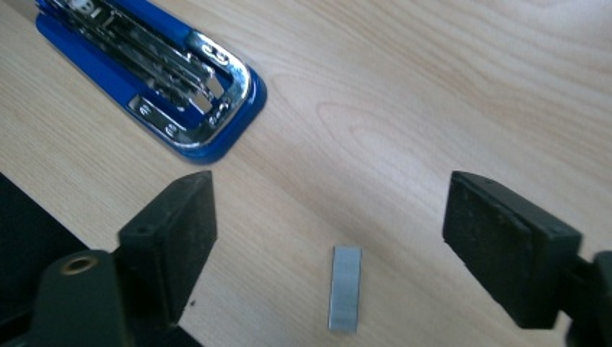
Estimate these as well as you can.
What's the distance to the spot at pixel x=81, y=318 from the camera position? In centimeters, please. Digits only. 5.1
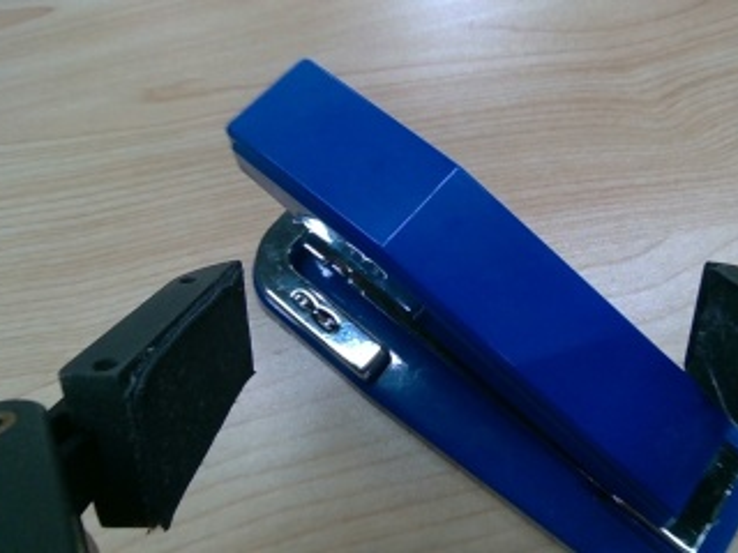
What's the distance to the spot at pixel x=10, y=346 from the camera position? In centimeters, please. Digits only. 15.2
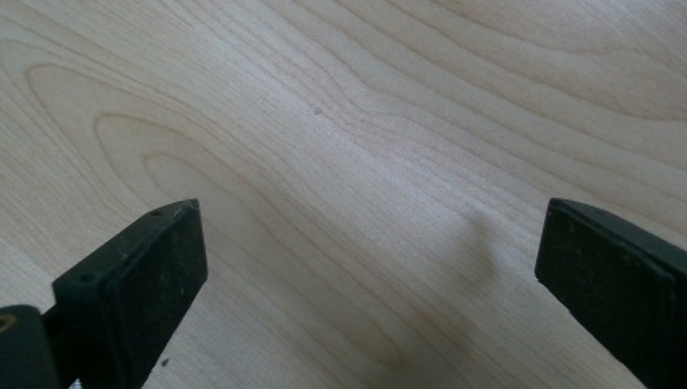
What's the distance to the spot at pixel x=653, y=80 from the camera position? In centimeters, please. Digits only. 12.2
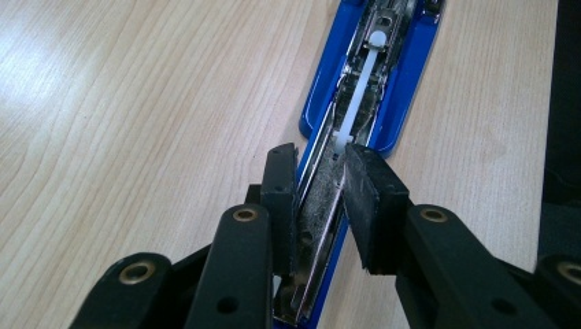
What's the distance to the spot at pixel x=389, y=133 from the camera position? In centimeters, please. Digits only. 14.2
